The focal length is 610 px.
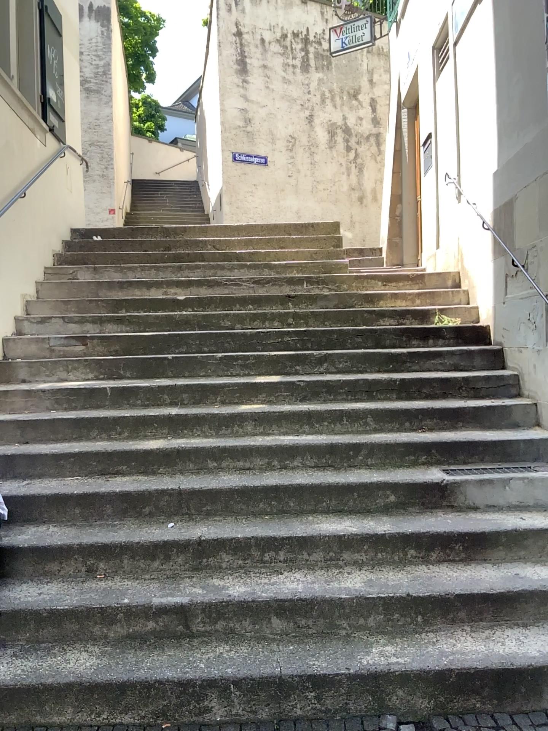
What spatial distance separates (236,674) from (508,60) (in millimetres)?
3923

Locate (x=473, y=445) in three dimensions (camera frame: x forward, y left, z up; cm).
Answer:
(358, -117, -48)

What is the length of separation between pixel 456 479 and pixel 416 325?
1694mm

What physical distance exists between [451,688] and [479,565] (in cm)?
62

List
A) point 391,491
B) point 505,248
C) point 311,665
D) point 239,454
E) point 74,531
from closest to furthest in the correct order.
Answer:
point 311,665
point 74,531
point 391,491
point 239,454
point 505,248

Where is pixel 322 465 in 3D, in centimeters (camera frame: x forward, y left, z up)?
(343, -27, -57)

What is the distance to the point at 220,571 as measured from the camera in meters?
2.80

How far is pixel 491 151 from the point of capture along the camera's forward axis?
14.4ft

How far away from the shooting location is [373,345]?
4.51 meters

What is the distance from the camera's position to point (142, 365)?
4.35m

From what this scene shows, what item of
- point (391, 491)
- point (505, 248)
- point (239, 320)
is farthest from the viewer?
point (239, 320)

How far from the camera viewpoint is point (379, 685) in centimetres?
231

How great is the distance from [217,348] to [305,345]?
66 cm

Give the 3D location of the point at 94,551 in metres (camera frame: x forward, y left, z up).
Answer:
(2.91, 0.86, -0.89)

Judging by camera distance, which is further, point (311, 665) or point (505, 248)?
point (505, 248)

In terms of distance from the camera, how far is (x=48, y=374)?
4.29 meters

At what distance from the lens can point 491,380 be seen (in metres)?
4.12

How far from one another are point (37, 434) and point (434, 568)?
2.42 metres

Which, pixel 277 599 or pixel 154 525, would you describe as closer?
pixel 277 599

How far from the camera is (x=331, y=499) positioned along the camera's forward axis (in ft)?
10.5

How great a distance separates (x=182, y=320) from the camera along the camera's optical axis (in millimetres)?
4957

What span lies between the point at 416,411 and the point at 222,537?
5.06ft

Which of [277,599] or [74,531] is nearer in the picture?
[277,599]
